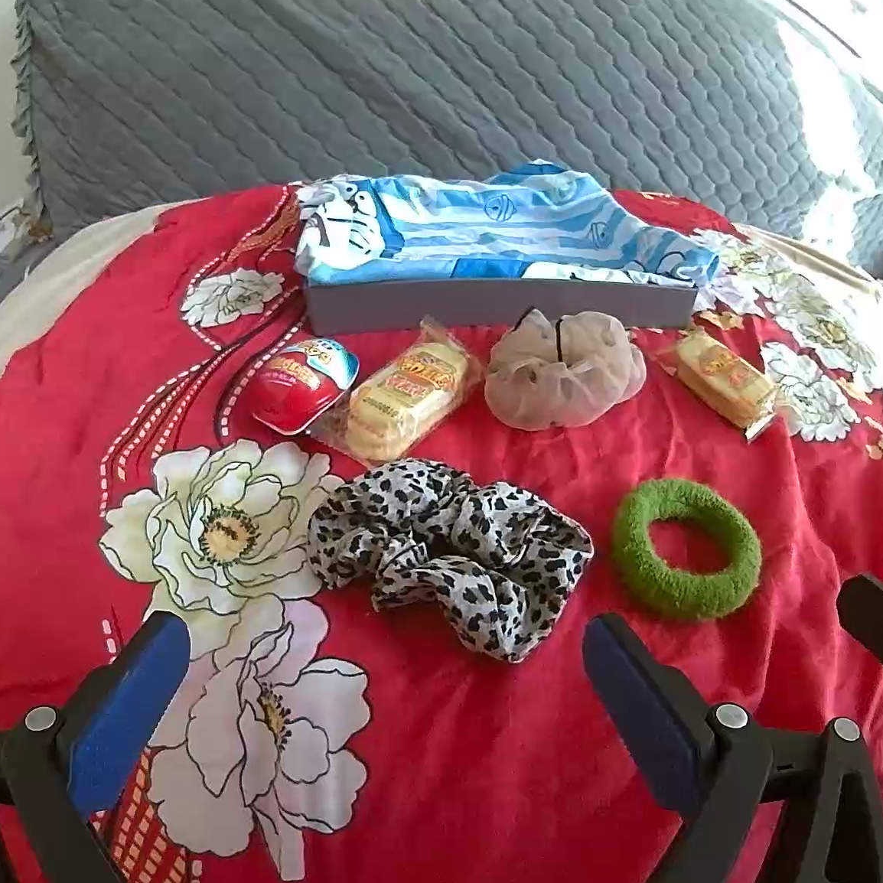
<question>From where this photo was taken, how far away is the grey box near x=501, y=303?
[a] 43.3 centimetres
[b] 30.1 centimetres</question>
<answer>b</answer>
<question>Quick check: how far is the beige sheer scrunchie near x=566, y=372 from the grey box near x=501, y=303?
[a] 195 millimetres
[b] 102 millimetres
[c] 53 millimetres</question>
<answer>b</answer>
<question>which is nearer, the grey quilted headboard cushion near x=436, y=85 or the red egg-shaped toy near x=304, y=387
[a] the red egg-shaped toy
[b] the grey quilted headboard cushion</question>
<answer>a</answer>
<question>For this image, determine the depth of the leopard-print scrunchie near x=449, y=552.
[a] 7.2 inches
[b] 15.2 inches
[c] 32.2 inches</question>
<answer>a</answer>
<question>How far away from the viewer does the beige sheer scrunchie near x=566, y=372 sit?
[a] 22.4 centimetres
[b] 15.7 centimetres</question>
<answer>a</answer>
